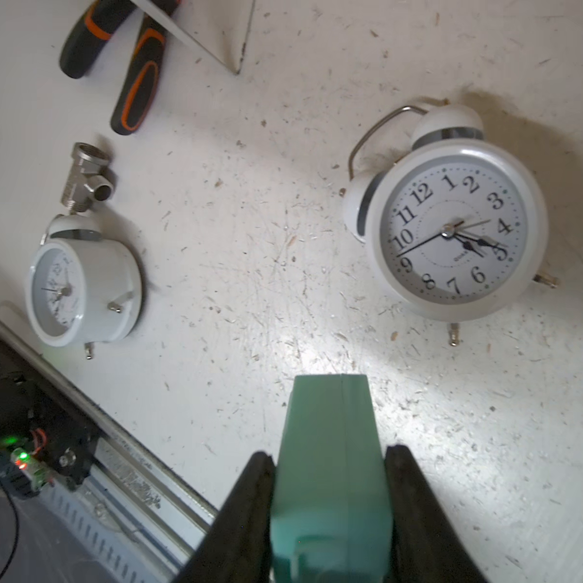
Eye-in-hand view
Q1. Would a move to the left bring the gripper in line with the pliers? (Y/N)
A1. Y

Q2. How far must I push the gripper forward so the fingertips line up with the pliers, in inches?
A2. 10 inches

